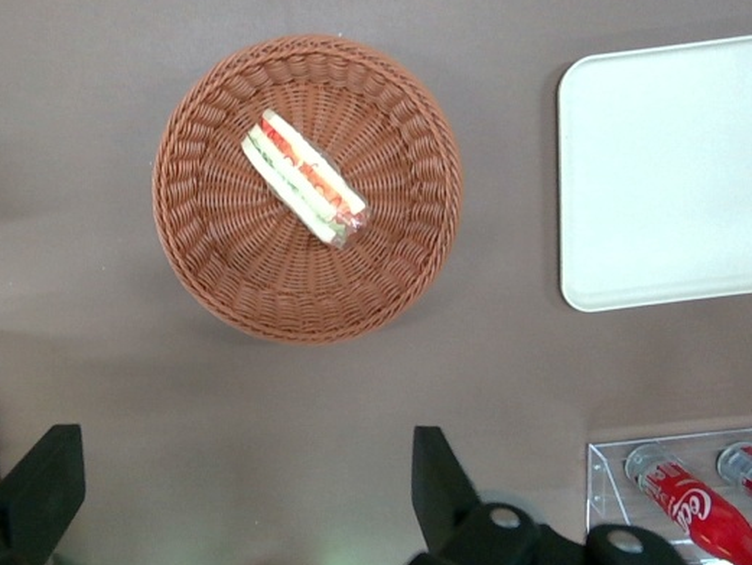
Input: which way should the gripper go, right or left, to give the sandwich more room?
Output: Left
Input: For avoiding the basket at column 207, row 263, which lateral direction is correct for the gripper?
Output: Right
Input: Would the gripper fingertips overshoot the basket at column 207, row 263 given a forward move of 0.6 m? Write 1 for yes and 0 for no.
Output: 1
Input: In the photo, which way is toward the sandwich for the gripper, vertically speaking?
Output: Up
